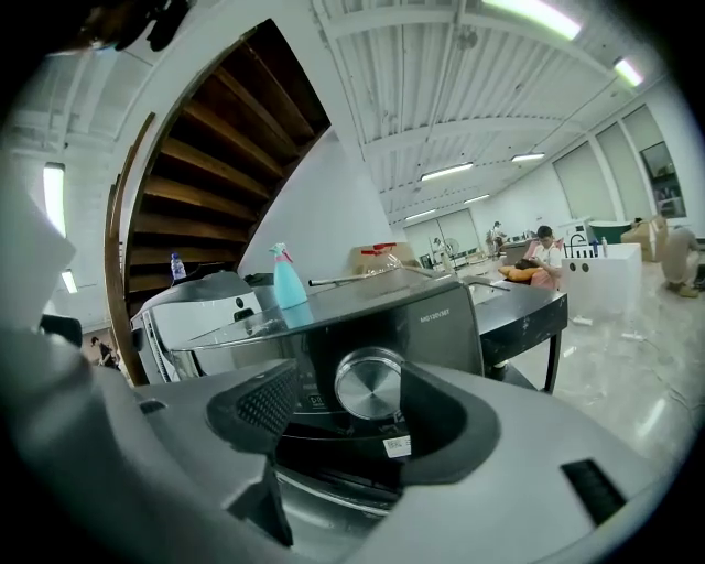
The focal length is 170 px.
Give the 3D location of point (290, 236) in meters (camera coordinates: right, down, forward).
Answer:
(-0.673, -0.481, 1.713)

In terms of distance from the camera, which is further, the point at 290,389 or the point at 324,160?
the point at 324,160

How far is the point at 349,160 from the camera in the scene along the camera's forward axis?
1.606 m

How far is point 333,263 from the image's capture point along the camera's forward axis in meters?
1.716

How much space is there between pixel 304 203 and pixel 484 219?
5.813m

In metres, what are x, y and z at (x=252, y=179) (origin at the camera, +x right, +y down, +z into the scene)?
(-1.011, -1.034, 1.390)

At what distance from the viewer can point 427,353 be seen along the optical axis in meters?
0.131

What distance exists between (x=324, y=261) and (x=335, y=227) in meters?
0.376

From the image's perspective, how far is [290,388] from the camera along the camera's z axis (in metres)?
0.081

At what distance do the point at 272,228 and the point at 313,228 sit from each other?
0.485 metres

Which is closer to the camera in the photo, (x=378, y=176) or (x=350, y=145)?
(x=350, y=145)

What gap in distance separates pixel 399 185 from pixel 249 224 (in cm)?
364.5

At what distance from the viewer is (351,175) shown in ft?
5.325

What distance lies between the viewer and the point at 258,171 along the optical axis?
52.47 inches

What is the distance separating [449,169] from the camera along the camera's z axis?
2.779 m

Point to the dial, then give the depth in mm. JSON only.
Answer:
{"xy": [369, 383], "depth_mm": 122}

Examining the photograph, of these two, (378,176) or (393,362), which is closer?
(393,362)

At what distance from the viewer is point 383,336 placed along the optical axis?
0.138 meters
